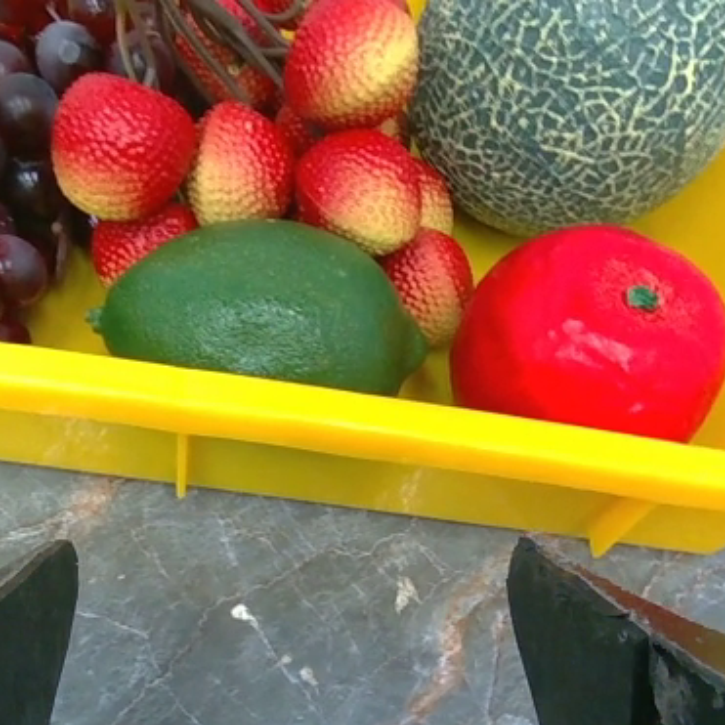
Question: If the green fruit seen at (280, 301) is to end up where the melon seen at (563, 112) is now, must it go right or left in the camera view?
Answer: Right.

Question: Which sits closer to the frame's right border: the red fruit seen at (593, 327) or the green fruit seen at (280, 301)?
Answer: The red fruit.

